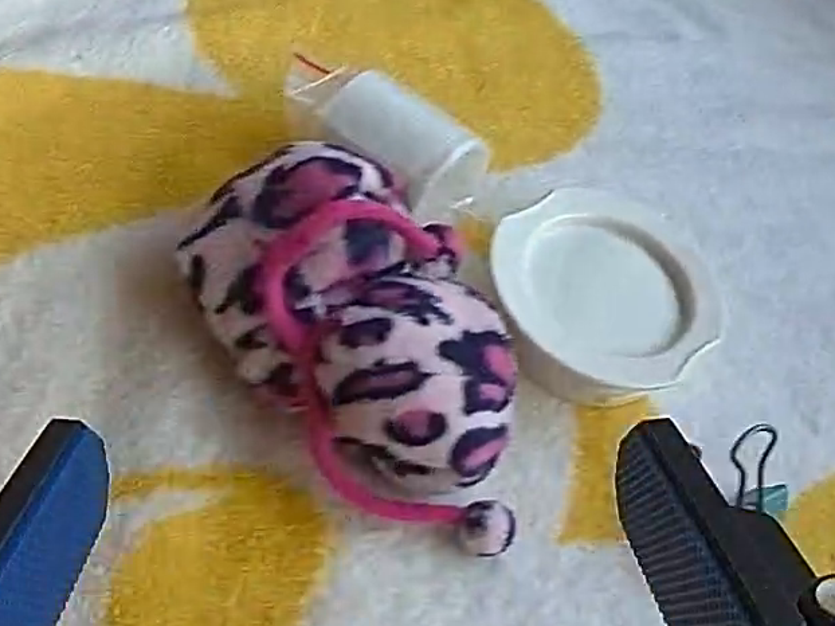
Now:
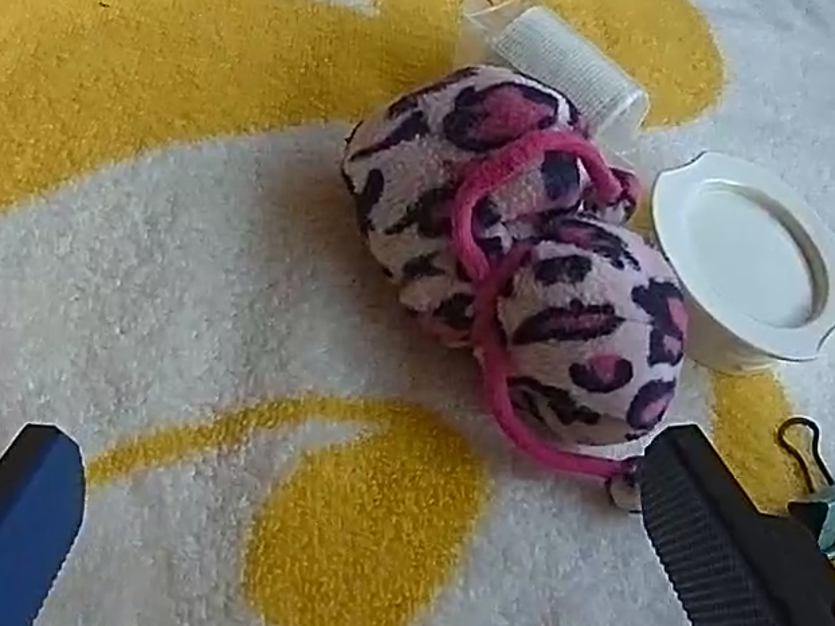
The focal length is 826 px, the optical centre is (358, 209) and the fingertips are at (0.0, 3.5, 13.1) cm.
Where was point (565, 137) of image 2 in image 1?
[363, 205]
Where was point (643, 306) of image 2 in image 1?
[453, 359]
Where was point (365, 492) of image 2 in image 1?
[213, 553]
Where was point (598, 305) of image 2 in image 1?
[401, 363]
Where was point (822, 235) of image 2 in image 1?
[691, 253]
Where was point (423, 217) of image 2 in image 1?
[244, 295]
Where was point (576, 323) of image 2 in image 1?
[384, 381]
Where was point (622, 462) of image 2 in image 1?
[465, 508]
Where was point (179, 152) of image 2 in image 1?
[44, 253]
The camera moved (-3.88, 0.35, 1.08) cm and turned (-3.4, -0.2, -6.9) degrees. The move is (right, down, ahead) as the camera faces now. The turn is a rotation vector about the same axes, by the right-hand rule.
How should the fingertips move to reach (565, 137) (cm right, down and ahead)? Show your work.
Same point in image 1: (363, 205)
Lens distortion: small
Without the rotation = (363, 205) rotated by (3.4, 0.2, 6.9) degrees = (369, 157)
Disparity in x = 369 - 565 = -196 px
Pixels from centre = 369 - 358 = 11 px
Depth = (focal length · move right - pixels from centre · move ahead) / disparity = (826 · (-3.88) - 11 · 1.08) / (-196) = (-3204.88 - 11.88) / (-196) = -3216.76 / (-196) = 16.4 cm
Right of the camera = (x - centre x) · depth / focal length = (565 - 358) · 16.4 / 826 = 4.1 cm
Down from the camera = (y - centre y) · depth / focal length = (137 - 209) · 16.4 / 826 = -1.4 cm
Offset = (right, down, depth) - fingertips = (4.1, -1.4, 16.4) - (0.0, 3.5, 13.1) = (4.1, -4.9, 3.3) cm
Between the fingers? no
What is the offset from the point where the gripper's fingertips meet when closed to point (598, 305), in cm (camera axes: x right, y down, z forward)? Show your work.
Same point in image 1: (401, 363)
Lens distortion: small
Without the rotation = (401, 363) rotated by (3.4, 0.2, 6.9) degrees = (388, 317)
Disparity in x = 388 - 598 = -210 px
Pixels from centre = 388 - 358 = 30 px
Depth = (focal length · move right - pixels from centre · move ahead) / disparity = (826 · (-3.88) - 30 · 1.08) / (-210) = (-3204.88 - 32.4) / (-210) = -3237.28 / (-210) = 15.4 cm
Right of the camera ≈ 4.6 cm
Down from the camera ≈ 1.9 cm
Offset = (right, down, depth) - fingertips = (4.6, 1.9, 15.4) - (0.0, 3.5, 13.1) = (4.6, -1.6, 2.3) cm
Between the fingers? no
